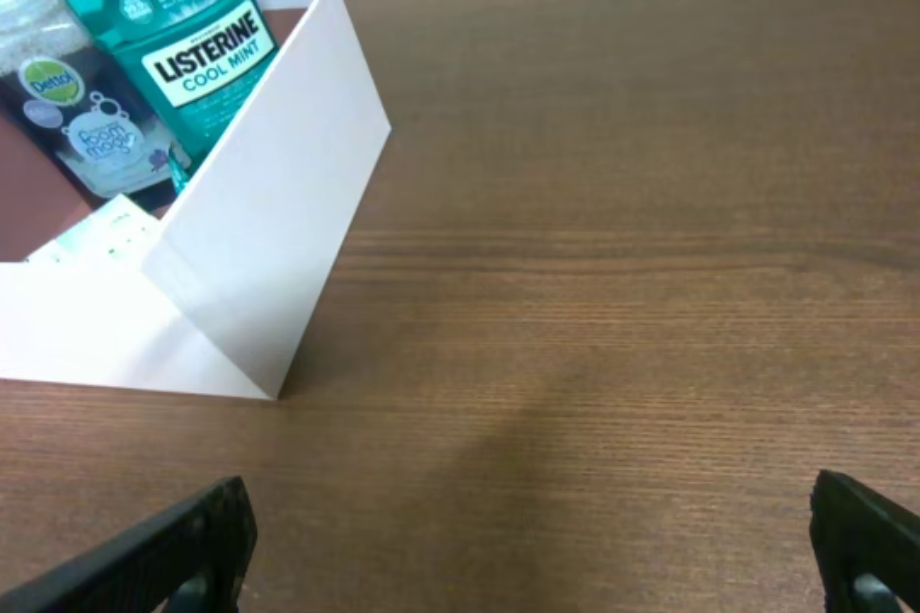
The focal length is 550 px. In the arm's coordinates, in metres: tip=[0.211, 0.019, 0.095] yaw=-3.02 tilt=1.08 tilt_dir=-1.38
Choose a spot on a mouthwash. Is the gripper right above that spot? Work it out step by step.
Mouthwash: pixel (201, 68)
Where the gripper would land: (559, 607)
Offset right in the image ≈ -0.151 m
Offset up in the image ≈ 0.207 m
Image right, in the arm's axes = (cos(yaw), sin(yaw)) = (cos(-3.02), sin(-3.02)) = (-0.993, -0.121)
Image up, in the arm's axes = (-sin(yaw), cos(yaw)) = (0.121, -0.993)
Move = offset right · image right + offset up · image up = -0.151 · (-0.993, -0.121) + 0.207 · (0.121, -0.993) = (0.175, -0.187) m
New position = tip + move = (0.211, 0.019) + (0.175, -0.187) = (0.386, -0.168) m
Length of the move = √(0.175² + (-0.187)²) = 0.256 m
Lined up (within 0.02 m)? 0.256 ≥ 0.02, so no
